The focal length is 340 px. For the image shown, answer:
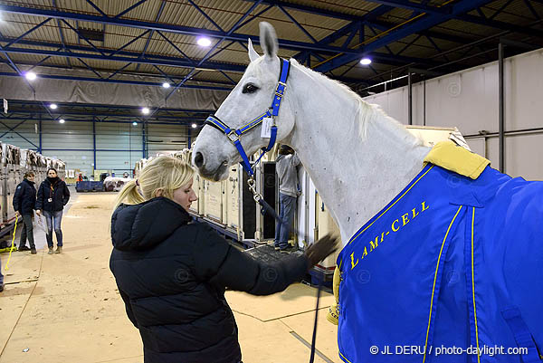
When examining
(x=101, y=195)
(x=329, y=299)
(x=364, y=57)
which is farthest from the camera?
(x=101, y=195)

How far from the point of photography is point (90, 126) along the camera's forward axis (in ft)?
95.7

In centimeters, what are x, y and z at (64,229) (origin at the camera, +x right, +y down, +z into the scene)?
(-611, 142, 993)

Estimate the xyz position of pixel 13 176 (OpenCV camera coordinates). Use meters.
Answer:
(-6.76, -0.14, 8.79)

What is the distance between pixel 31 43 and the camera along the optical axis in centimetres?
1078

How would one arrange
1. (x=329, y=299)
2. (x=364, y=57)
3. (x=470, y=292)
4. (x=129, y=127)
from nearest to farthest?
(x=470, y=292) → (x=329, y=299) → (x=364, y=57) → (x=129, y=127)

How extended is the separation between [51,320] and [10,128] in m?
30.5

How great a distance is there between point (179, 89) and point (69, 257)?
1153 cm

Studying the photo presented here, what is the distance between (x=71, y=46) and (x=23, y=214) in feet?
21.7

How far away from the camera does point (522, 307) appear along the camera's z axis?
98cm

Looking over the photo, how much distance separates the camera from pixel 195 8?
855cm

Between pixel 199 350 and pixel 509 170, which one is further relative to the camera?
pixel 509 170

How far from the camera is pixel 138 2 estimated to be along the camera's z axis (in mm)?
7676

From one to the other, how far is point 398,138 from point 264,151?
636 mm

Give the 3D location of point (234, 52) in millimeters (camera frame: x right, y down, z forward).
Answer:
(-1346, -4751, 12328)

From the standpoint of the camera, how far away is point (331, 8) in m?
8.84

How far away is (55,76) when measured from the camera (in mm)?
13969

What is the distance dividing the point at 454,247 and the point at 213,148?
40.6 inches

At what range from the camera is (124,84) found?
51.4 ft

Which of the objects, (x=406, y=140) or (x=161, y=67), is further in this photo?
(x=161, y=67)

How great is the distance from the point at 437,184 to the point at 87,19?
932cm

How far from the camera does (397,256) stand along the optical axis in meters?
1.17

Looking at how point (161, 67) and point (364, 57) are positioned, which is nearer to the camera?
point (364, 57)
